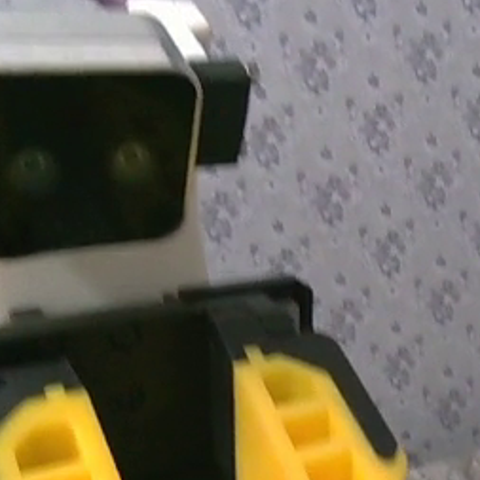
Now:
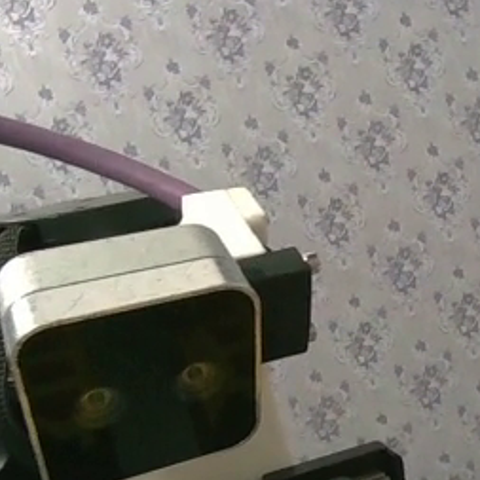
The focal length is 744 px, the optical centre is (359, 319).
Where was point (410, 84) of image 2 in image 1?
[359, 9]
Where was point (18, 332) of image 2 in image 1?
moved
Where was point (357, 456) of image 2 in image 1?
moved
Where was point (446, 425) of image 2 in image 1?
[358, 362]
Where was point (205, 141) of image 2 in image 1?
hidden
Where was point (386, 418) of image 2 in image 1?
hidden
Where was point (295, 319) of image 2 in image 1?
moved
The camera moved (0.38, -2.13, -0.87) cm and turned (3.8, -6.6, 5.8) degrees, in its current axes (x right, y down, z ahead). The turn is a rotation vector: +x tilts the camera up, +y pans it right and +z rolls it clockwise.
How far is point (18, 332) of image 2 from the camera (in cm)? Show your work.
In image 1: it moved, so can't triangulate
Depth ~ 12.2 cm
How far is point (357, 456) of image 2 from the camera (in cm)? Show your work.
In image 1: it moved, so can't triangulate
Depth ~ 19.1 cm
